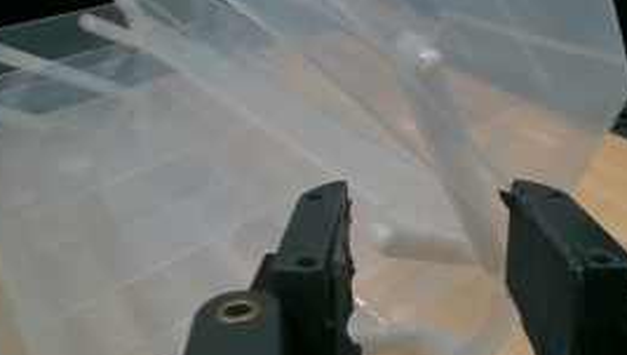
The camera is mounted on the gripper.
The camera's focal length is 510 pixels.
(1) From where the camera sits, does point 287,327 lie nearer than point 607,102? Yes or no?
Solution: Yes
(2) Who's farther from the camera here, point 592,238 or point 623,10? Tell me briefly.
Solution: My answer is point 623,10.
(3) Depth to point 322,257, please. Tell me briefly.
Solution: That's 79 millimeters.
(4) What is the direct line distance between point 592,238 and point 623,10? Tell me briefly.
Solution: It's about 2245 millimeters.
